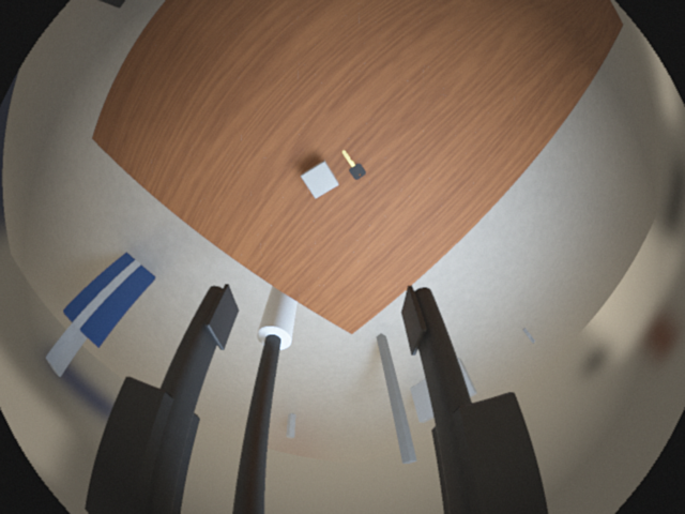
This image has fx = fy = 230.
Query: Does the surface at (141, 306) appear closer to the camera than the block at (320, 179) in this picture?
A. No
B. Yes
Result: A
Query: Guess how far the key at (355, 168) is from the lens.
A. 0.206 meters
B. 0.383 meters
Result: B
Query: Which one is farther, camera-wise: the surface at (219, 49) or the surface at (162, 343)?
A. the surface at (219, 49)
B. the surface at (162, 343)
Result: B
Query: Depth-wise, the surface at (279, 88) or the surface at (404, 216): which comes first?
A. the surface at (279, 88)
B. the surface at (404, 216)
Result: A
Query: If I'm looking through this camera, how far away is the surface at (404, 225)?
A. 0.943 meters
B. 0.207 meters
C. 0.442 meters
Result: C
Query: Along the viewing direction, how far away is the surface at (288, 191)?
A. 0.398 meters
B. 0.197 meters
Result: A
